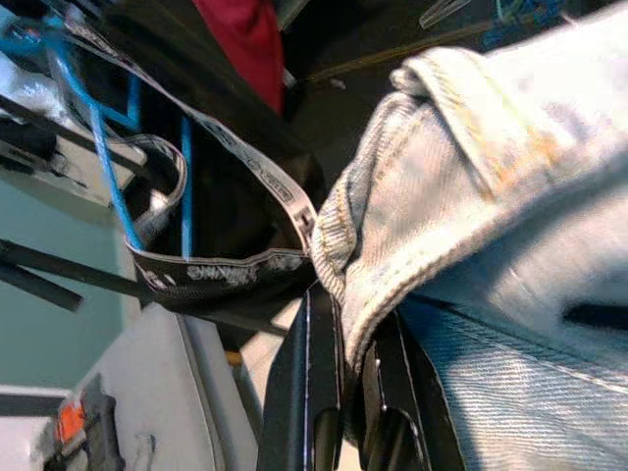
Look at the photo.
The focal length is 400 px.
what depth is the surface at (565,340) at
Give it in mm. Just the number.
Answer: 90
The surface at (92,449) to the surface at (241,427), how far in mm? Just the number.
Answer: 334
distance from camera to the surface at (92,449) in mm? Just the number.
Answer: 896
